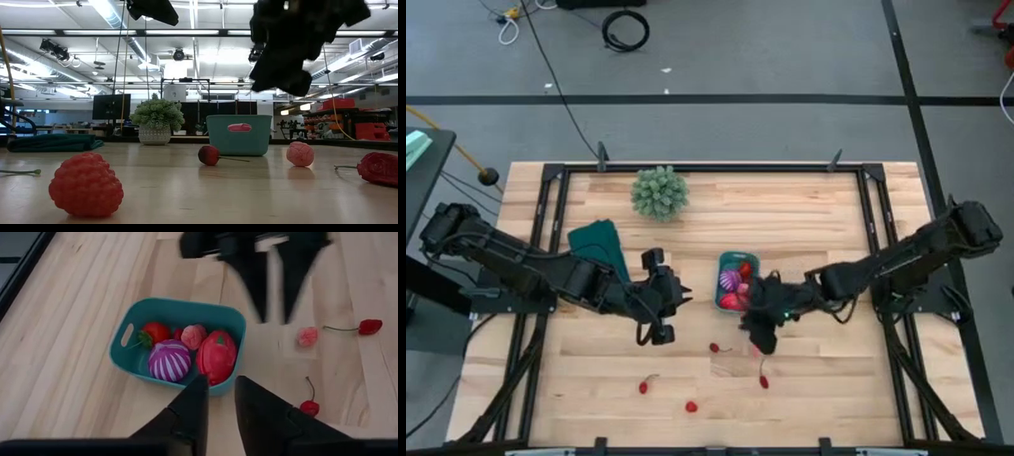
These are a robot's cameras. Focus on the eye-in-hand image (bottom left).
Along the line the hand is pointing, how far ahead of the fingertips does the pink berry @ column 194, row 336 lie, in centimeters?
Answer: 21.4 centimeters.
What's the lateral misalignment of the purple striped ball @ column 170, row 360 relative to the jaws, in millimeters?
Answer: Left: 44 millimeters.
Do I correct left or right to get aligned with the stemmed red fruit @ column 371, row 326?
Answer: Right.
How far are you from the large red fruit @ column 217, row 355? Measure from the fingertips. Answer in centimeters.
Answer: 18.5 centimeters.
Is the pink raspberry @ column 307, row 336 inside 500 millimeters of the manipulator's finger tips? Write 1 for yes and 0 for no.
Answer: 1
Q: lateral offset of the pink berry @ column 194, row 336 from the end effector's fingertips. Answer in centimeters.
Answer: Left: 1.6 centimeters.
